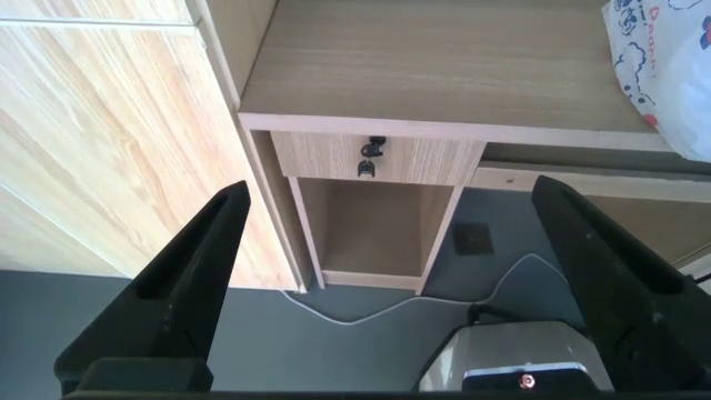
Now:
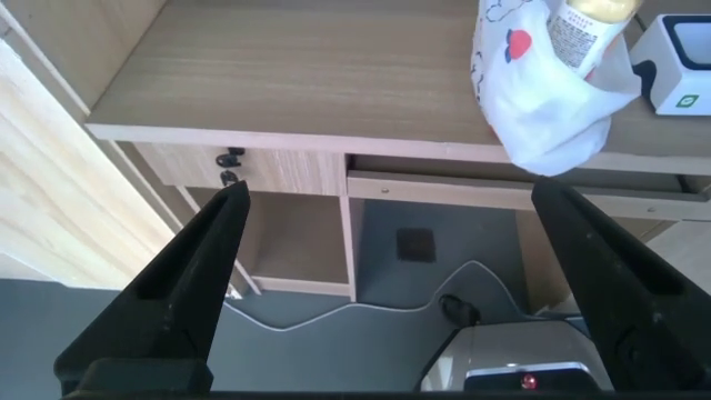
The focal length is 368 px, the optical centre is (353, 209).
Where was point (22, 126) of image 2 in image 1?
[171, 116]
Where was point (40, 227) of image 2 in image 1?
[137, 220]
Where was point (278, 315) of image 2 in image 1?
[345, 308]
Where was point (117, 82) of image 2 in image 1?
[257, 72]
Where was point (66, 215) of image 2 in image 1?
[169, 207]
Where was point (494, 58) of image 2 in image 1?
[683, 45]
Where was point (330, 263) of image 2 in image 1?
[401, 257]
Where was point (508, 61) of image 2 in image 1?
[704, 47]
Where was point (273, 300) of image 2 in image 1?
[339, 294]
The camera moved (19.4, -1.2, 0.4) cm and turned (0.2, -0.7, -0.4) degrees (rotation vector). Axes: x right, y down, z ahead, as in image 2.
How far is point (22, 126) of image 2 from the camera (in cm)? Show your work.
Match in image 1: (171, 116)
Lens distortion: small
With the camera's turn undone = (171, 116) rotated by (-0.2, 0.7, 0.4) degrees = (177, 117)
Parallax in x = 177 - 22 = 155 px
Pixels from centre = 177 - 353 = -176 px
Depth = (focal length * move right - pixels from centre * move ahead) / parallax = (368 * 19.4 - (-176) * 0.4) / 155 = (7139.2 - (-70.4)) / 155 = 7209.6 / 155 = 46.5 cm
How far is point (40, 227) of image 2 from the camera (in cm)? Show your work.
Match in image 1: (137, 220)
Lens distortion: small
With the camera's turn undone = (137, 220) rotated by (-0.2, 0.7, 0.4) degrees = (143, 220)
Parallax in x = 143 - 40 = 103 px
Pixels from centre = 143 - 353 = -210 px
Depth = (focal length * move right - pixels from centre * move ahead) / parallax = (368 * 19.4 - (-210) * 0.4) / 103 = (7139.2 - (-84)) / 103 = 7223.2 / 103 = 70.1 cm
